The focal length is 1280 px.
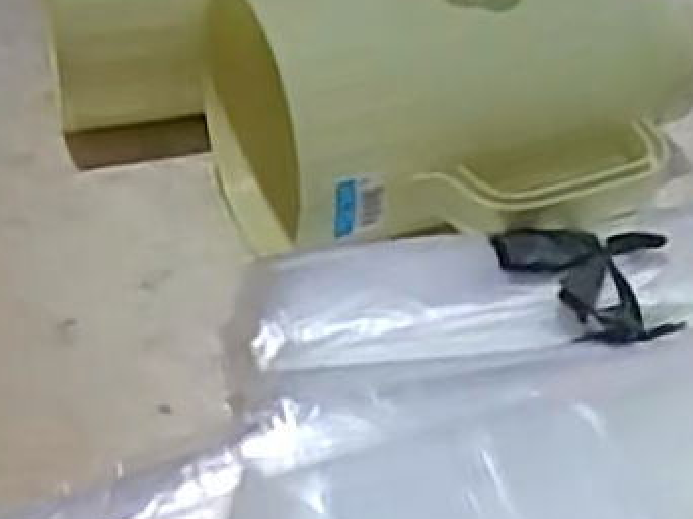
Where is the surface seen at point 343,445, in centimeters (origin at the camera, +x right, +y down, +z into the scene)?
(-0.1, 6.5, 45.6)

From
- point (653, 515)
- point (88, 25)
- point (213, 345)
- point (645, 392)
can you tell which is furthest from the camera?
point (88, 25)

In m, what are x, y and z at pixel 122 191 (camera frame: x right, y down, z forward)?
(-0.119, -0.037, 0.704)

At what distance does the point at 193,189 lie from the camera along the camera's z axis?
2.237 ft

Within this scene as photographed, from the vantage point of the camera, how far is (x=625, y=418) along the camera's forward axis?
0.471m

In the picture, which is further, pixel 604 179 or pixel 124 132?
pixel 124 132

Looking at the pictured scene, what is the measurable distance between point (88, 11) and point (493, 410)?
339 mm

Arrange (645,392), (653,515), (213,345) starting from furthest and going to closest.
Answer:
(213,345)
(645,392)
(653,515)

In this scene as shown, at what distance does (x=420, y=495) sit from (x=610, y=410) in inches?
3.24

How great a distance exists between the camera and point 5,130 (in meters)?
0.774

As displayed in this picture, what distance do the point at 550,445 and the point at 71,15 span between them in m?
0.359

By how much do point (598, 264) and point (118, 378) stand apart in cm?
21.9

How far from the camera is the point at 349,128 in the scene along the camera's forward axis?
58.6 centimetres

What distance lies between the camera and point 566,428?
46.5 centimetres

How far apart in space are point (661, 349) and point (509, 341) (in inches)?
2.49

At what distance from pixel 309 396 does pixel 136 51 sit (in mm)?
270

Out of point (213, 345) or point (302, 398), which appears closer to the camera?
point (302, 398)

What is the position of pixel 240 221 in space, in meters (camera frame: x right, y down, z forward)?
(-0.052, -0.019, 0.644)

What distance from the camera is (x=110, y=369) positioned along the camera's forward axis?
0.593m

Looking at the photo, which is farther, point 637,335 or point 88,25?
point 88,25

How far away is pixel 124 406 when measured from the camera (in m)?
0.571

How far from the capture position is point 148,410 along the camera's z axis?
0.566 meters

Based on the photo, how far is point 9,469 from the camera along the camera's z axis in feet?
1.750
